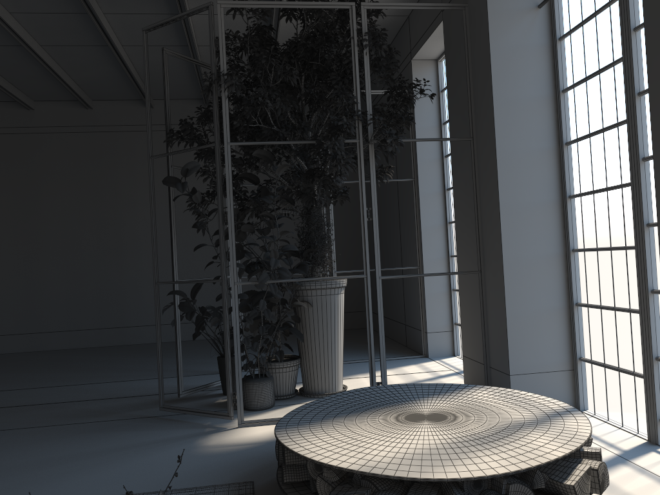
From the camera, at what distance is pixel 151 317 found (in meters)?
10.1

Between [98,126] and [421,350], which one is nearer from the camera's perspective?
[421,350]

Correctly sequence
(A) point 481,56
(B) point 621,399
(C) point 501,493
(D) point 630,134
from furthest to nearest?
(A) point 481,56 > (B) point 621,399 > (D) point 630,134 > (C) point 501,493

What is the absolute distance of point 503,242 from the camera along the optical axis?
4.46m

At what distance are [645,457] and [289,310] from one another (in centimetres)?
287

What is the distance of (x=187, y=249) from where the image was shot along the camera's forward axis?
10.2 metres

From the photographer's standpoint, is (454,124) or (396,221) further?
(396,221)

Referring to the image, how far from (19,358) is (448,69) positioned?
7896 mm

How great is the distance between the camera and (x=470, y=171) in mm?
5015

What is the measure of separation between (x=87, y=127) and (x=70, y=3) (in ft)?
12.8

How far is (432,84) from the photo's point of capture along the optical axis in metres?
7.27

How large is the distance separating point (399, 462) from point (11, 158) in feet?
31.7

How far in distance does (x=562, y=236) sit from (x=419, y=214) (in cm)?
280

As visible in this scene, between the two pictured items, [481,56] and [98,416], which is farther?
[98,416]

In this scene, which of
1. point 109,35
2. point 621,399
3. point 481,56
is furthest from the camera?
point 109,35

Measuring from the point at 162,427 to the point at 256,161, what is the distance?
2.37m

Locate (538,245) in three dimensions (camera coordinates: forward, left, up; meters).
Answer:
(4.51, -1.64, 0.01)

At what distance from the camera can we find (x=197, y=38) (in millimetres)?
7599

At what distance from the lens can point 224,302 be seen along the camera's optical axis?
4.54 meters

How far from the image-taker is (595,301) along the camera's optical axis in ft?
13.9

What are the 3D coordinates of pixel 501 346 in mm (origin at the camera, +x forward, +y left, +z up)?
(4554, -1369, -788)

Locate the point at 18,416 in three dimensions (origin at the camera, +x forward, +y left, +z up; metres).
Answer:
(5.25, 2.86, -1.55)

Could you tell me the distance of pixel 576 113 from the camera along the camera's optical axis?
4.36 metres
